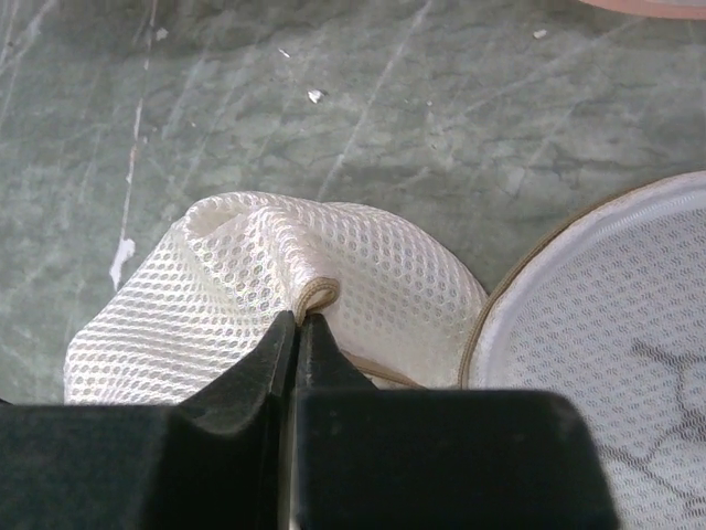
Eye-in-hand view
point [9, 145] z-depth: 32.2 cm.
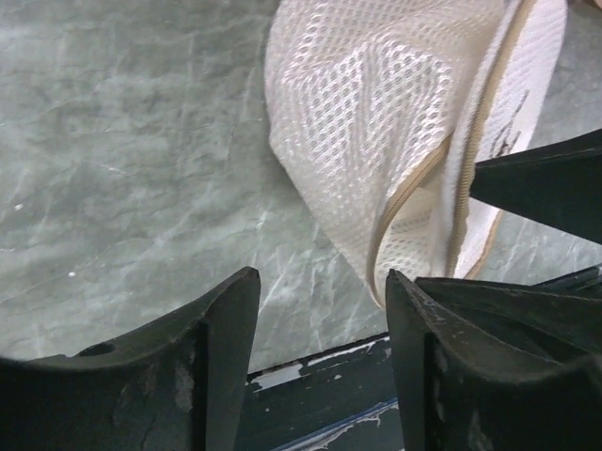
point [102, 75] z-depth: 17.8 cm.
